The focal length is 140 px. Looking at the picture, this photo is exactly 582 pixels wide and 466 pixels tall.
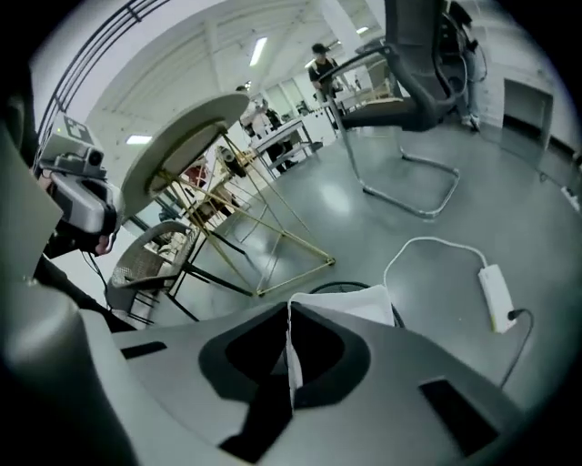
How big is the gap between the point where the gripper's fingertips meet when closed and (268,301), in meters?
0.61

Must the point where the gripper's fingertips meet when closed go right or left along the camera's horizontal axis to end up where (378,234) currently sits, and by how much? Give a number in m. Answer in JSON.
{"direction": "right", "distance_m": 0.408}

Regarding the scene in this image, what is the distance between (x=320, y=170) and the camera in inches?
47.90

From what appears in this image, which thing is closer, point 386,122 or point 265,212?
point 386,122

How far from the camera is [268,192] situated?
1511 millimetres

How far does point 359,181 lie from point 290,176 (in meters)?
0.93

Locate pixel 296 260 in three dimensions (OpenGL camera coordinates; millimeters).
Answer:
(33, -127, -723)

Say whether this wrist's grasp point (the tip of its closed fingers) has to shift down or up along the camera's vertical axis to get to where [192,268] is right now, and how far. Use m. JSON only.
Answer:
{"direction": "down", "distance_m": 0.091}

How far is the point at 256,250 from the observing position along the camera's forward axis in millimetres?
958

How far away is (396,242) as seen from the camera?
1.614 feet

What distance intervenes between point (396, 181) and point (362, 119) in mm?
458

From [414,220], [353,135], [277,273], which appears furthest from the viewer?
[353,135]

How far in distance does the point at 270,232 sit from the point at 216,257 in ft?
2.09

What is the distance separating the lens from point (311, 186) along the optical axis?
111.6 centimetres

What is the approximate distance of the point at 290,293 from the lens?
61.6 cm

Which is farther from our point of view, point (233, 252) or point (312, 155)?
point (312, 155)

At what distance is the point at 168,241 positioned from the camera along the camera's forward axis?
128.85 inches

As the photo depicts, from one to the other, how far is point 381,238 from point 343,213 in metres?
0.27

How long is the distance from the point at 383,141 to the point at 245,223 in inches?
62.54

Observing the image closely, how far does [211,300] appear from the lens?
892 millimetres

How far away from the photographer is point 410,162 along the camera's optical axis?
70.1 centimetres

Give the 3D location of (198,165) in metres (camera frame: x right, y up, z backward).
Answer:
(-1.342, 1.058, -1.681)

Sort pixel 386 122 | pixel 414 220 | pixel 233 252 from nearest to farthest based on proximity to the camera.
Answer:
1. pixel 386 122
2. pixel 414 220
3. pixel 233 252

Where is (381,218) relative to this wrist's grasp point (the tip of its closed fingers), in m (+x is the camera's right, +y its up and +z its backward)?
(0.453, 0.141, -0.490)

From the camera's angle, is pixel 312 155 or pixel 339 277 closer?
pixel 339 277

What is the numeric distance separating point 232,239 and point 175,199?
5.71m

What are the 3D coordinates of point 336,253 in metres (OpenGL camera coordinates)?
(0.218, -0.077, -0.618)
